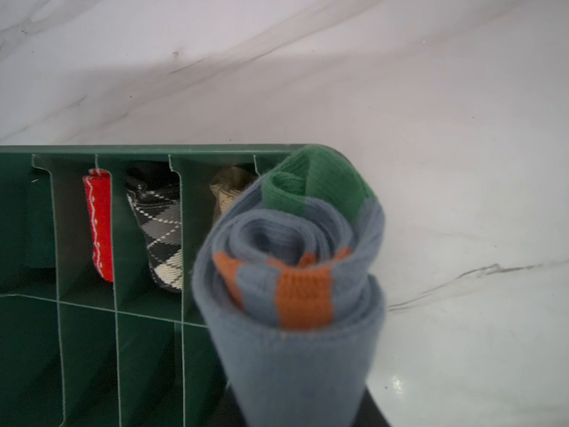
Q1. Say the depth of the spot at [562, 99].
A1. Roughly 16 centimetres from the viewpoint.

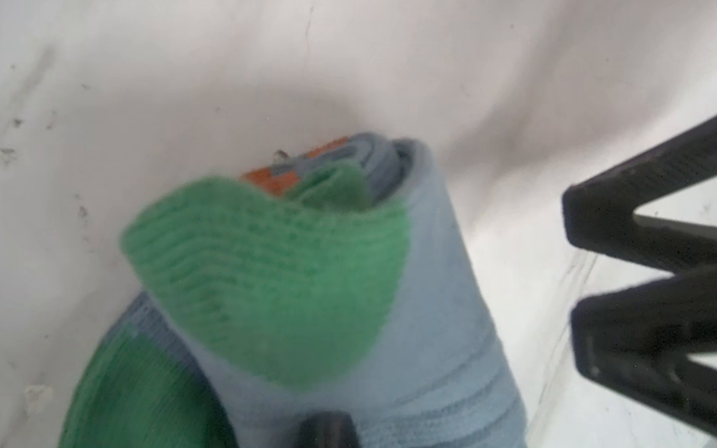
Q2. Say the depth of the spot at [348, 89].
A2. Roughly 11 centimetres from the viewpoint.

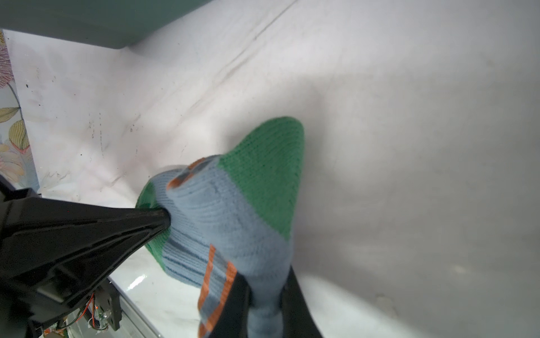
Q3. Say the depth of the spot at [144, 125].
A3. Roughly 16 centimetres from the viewpoint.

